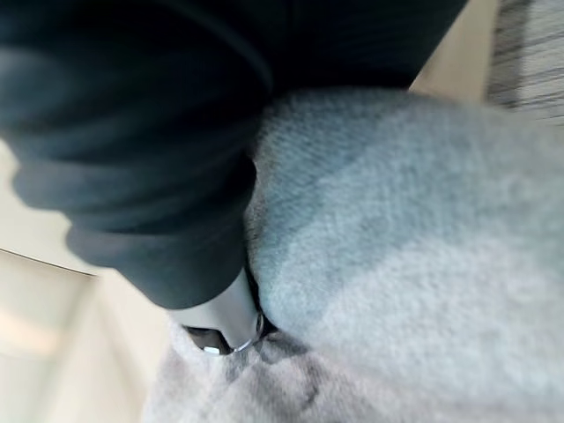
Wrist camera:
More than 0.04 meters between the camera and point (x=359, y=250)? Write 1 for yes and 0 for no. 1
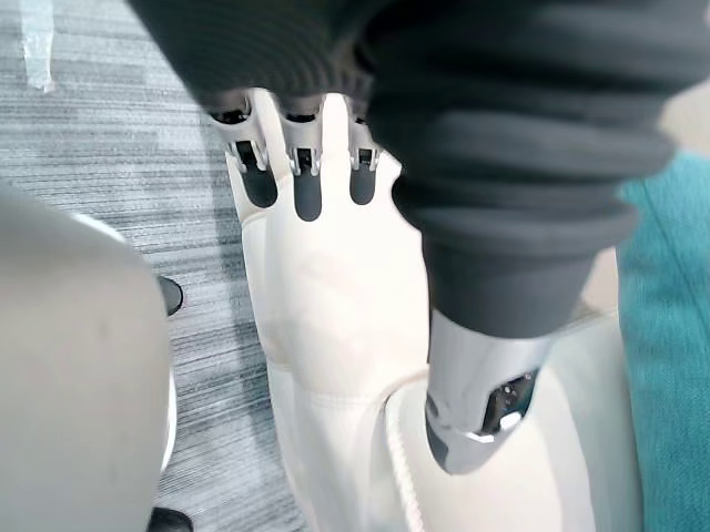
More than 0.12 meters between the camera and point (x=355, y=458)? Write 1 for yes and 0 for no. 1
